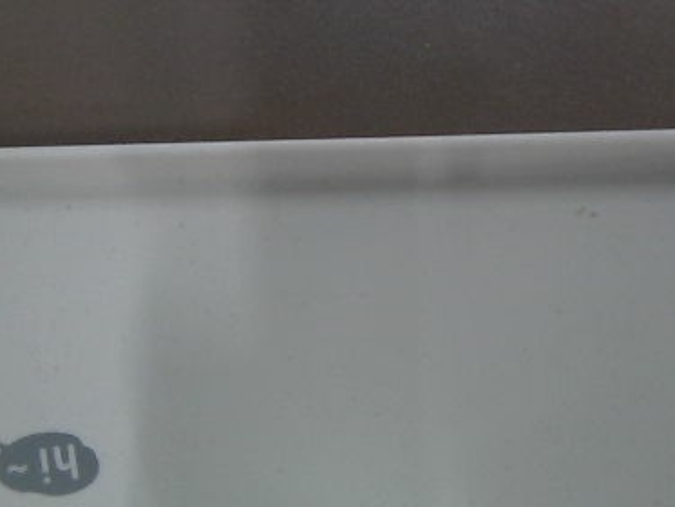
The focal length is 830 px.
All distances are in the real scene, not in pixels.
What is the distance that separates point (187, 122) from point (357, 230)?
0.054m

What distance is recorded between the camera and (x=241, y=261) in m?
0.214

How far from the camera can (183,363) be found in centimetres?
21.5

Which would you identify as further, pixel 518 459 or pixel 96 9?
pixel 96 9

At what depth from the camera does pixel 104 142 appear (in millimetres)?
224

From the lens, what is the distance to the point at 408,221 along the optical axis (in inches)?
8.21

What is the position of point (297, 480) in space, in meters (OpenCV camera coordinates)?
(-0.010, 0.057, 0.210)

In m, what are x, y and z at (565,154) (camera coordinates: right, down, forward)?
(0.056, -0.024, 0.204)

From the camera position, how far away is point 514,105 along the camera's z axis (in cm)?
21.0

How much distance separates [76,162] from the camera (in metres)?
0.219

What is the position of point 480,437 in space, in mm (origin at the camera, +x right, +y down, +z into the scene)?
(35, 46, 204)

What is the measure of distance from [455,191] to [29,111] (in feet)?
0.377

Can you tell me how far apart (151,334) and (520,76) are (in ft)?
0.376

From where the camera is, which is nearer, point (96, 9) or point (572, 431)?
point (572, 431)

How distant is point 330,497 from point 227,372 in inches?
1.61

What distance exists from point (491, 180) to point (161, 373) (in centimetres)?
9.7

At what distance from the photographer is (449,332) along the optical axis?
0.676 feet

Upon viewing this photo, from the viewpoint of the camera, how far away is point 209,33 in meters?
0.222

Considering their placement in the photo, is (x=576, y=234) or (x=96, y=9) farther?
(x=96, y=9)

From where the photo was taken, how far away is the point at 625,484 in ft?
0.651

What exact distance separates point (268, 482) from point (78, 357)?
5.9cm
